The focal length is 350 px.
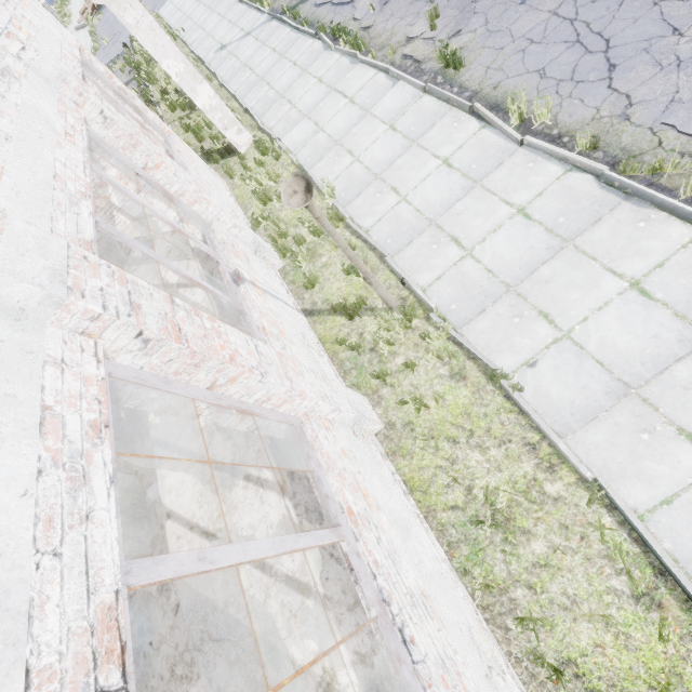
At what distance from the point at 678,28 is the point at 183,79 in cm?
1019

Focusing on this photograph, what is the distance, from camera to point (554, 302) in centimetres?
486

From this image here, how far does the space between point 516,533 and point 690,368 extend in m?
2.74

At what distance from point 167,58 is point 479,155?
8014mm

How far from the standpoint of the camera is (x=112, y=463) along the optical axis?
1.81m

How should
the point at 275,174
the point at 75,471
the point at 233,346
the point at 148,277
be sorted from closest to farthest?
the point at 75,471 → the point at 233,346 → the point at 148,277 → the point at 275,174

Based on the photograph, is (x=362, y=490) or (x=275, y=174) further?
(x=275, y=174)

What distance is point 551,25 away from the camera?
21.6ft

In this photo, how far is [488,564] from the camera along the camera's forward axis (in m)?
4.18

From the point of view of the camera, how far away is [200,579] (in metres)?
4.65

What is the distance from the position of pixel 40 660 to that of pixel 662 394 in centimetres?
541

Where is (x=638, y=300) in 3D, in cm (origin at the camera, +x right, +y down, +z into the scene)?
(370, -58, 438)

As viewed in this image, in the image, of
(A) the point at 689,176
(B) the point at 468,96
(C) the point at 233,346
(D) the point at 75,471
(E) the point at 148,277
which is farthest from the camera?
(E) the point at 148,277

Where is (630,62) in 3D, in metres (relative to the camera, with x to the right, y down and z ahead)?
(4.57, -4.56, 5.55)

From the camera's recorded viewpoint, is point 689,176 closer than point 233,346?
No

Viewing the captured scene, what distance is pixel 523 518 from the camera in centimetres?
417

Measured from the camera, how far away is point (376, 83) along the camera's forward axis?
863cm

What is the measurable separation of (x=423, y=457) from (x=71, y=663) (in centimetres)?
411

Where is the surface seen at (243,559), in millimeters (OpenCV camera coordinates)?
(-607, 1269, 2057)

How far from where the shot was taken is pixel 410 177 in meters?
6.99

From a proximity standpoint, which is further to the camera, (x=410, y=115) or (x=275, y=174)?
(x=275, y=174)

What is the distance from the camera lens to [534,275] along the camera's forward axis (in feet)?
16.8

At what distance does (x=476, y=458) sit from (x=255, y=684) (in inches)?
143
